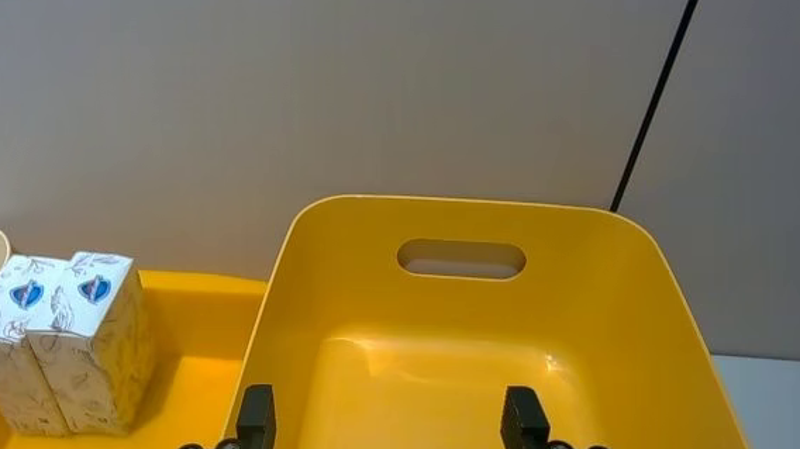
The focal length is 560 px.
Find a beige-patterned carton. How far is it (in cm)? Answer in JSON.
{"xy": [89, 335], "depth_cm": 27.5}
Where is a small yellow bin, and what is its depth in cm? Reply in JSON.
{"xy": [389, 362], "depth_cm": 38.8}
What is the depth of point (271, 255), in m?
0.374
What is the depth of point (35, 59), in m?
0.289
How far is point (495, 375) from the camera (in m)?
0.382
